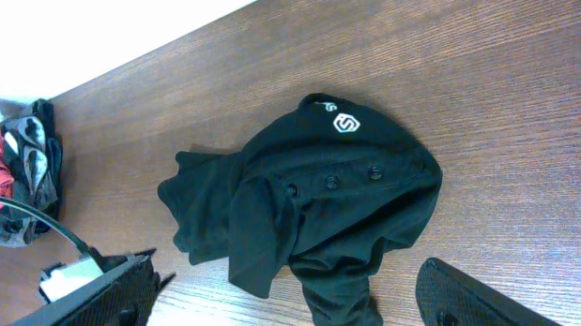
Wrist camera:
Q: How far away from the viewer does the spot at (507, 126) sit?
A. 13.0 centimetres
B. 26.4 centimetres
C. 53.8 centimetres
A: B
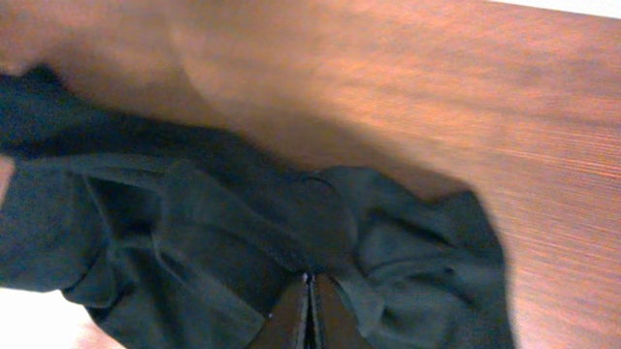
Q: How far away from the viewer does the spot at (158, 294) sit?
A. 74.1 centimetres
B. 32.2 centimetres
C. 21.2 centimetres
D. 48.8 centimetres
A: B
